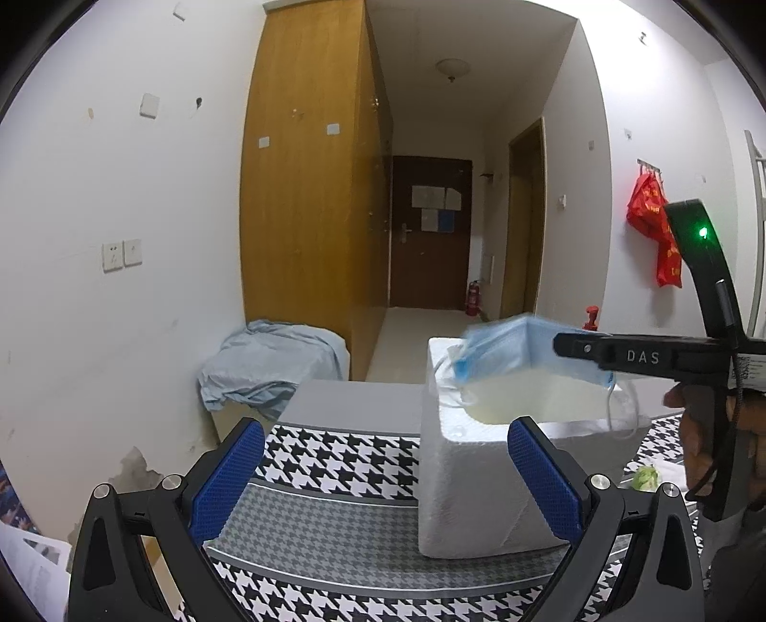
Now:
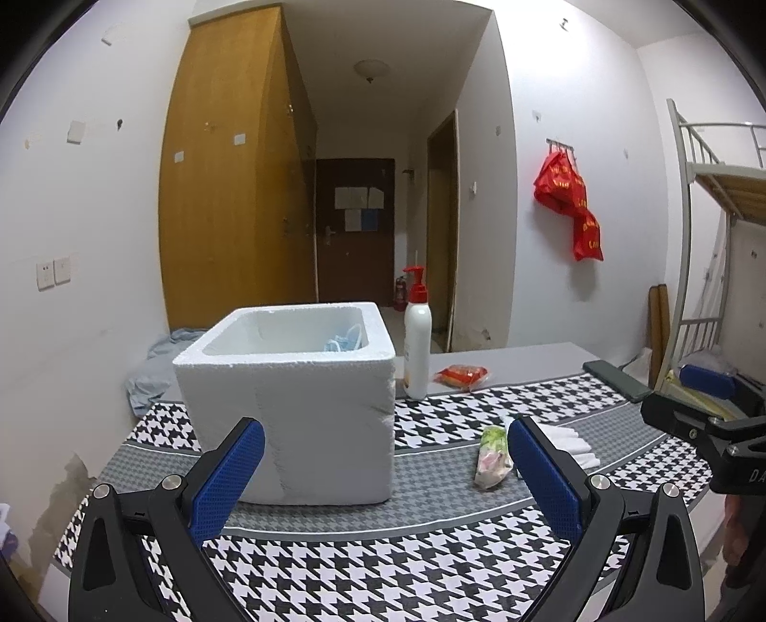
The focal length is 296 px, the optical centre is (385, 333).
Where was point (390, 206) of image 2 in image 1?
[467, 208]
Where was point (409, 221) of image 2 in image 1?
[485, 225]
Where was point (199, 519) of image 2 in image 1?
on the gripper
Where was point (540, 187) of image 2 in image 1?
[633, 210]
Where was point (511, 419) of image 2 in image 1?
[644, 456]
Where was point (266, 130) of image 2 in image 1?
[359, 122]
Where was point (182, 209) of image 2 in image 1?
[267, 196]
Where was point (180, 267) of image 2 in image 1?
[262, 257]
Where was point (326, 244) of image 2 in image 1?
[401, 242]
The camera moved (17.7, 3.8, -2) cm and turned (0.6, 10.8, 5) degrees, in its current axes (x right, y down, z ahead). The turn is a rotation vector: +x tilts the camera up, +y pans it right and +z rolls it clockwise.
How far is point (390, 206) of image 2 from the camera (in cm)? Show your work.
Match in image 1: (467, 208)
Lens distortion: too large to triangulate
Estimated depth: about 361.6 cm
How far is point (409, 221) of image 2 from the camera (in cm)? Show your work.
Match in image 1: (485, 225)
Lens distortion: too large to triangulate
Estimated depth: about 353.1 cm
